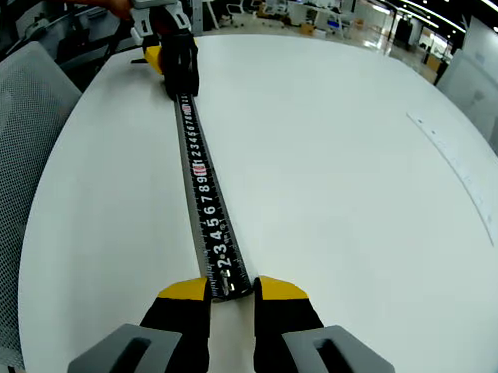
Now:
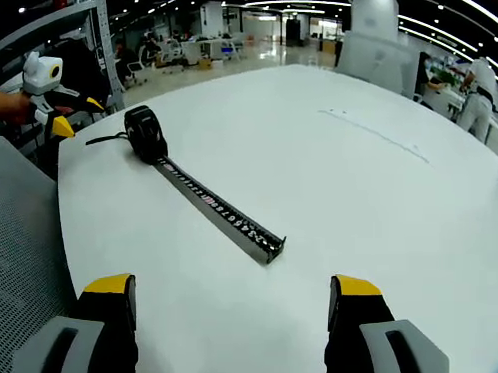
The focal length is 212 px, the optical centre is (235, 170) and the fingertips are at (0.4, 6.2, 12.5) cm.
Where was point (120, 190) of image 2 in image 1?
[127, 121]
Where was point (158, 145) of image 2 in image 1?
[188, 78]
